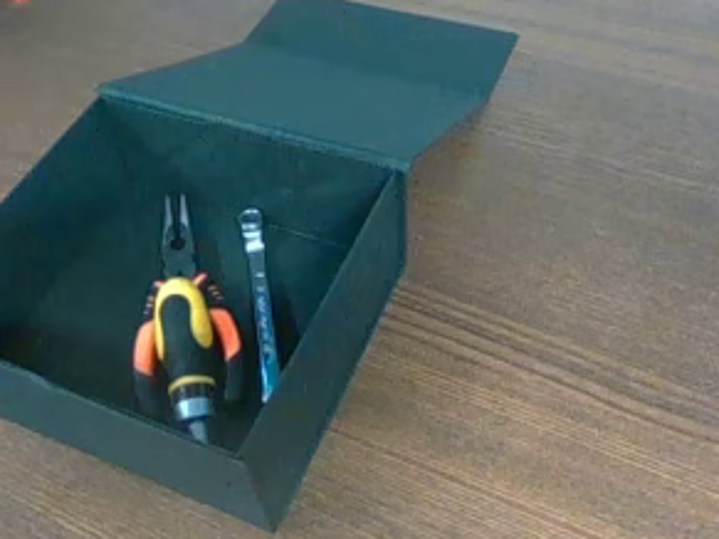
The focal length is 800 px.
The surface at column 85, row 428 is how far from the camera? ~0.385 meters
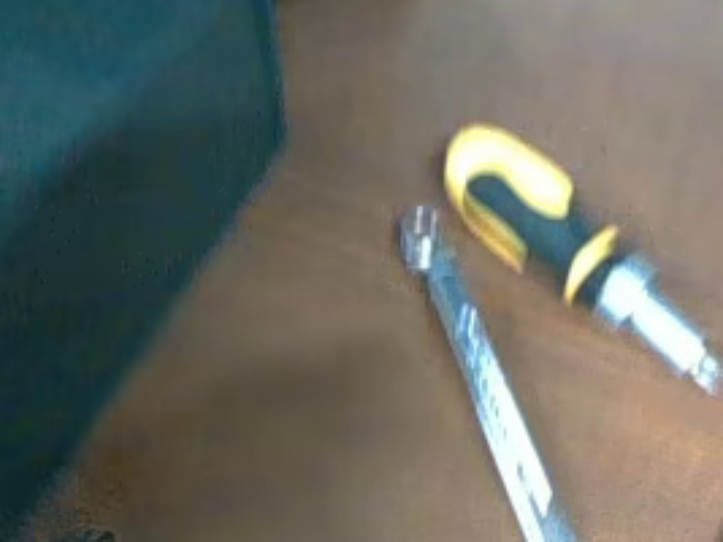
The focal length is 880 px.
The surface at column 310, row 467 is how far from the camera? ~0.265 meters
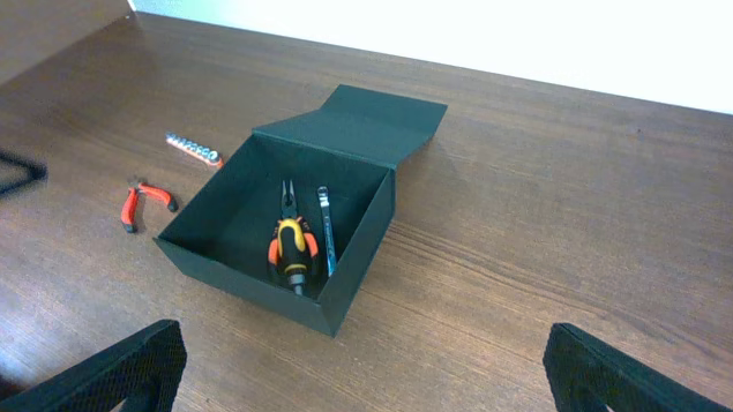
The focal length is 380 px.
The surface at column 55, row 306 is how far from the camera? ~0.434 meters
